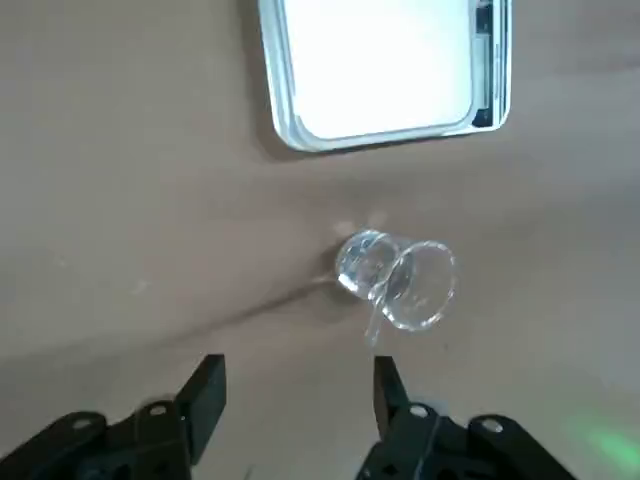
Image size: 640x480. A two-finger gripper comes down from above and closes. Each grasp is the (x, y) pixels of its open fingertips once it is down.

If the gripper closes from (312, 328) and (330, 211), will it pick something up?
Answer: No

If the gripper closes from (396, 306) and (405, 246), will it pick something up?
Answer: No

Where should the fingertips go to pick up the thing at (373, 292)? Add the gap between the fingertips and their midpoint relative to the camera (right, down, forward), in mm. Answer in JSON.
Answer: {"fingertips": [[378, 332], [422, 225]], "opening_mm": 81, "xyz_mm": [55, 23, 272]}

